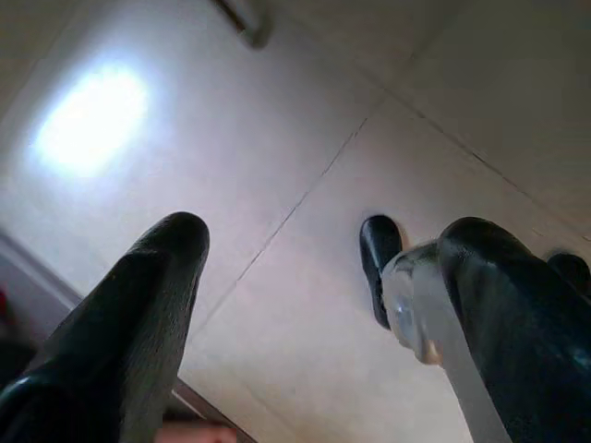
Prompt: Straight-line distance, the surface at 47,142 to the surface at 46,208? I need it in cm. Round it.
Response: 13 cm

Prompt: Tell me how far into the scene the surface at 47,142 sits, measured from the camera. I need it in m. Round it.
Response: 0.72 m

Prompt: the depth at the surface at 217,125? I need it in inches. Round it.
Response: 26 in

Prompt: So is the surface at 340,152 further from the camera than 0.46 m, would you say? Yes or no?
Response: yes

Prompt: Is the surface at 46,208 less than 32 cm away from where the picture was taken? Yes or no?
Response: no

